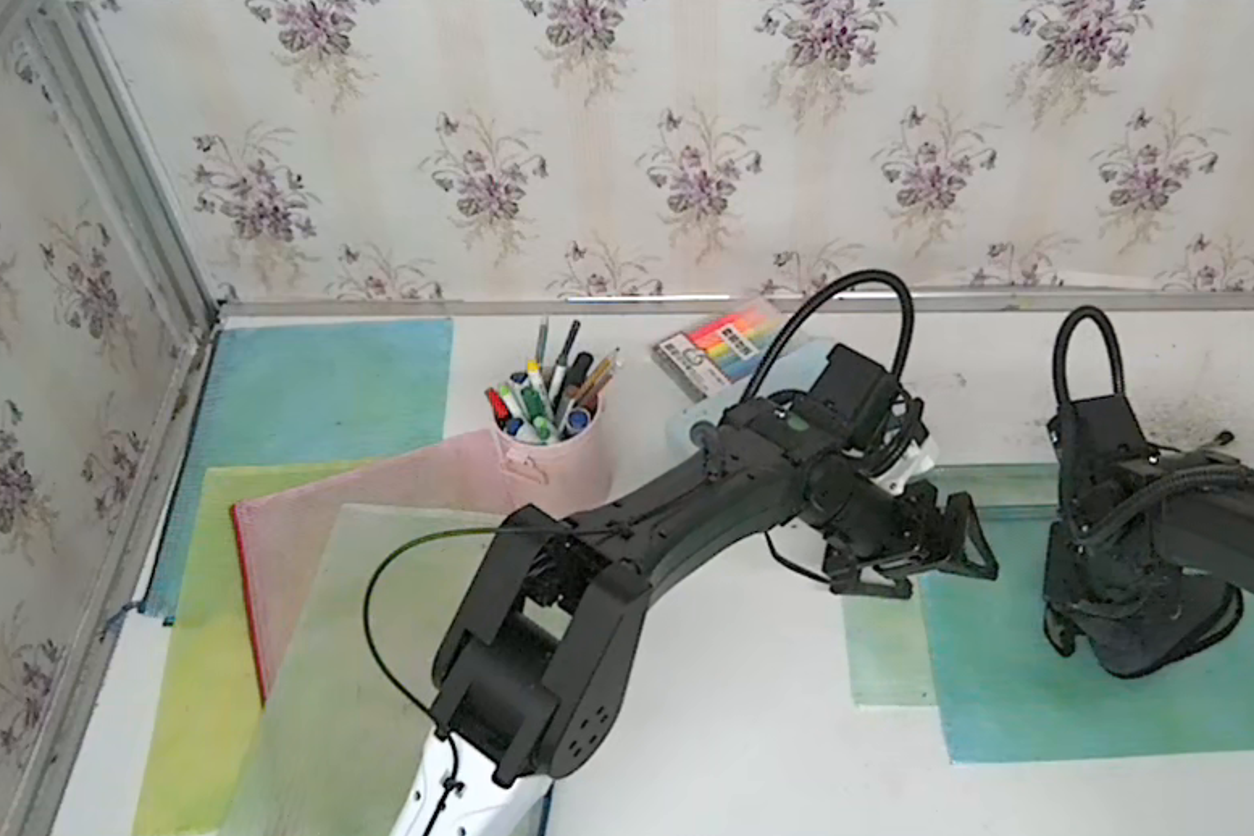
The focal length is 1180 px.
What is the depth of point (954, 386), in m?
1.172
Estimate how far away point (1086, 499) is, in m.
0.788
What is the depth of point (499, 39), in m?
1.063
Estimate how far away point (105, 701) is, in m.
0.952
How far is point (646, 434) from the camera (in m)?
1.125
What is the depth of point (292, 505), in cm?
106.2
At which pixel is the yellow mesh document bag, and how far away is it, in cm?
(207, 709), 94.1 cm
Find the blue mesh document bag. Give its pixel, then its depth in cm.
(271, 396), 116.0 cm
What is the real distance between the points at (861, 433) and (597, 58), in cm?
44.8
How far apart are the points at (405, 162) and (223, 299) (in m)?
0.281
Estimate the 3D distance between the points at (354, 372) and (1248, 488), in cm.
84.5
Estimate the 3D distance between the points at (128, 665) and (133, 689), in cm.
2.7
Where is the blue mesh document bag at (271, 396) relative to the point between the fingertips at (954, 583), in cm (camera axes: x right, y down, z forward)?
-63.7, -15.9, 18.1
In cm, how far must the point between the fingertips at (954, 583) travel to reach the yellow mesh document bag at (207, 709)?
61.2
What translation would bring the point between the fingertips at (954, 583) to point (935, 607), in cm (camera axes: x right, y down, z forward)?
-1.1, 2.5, 3.0
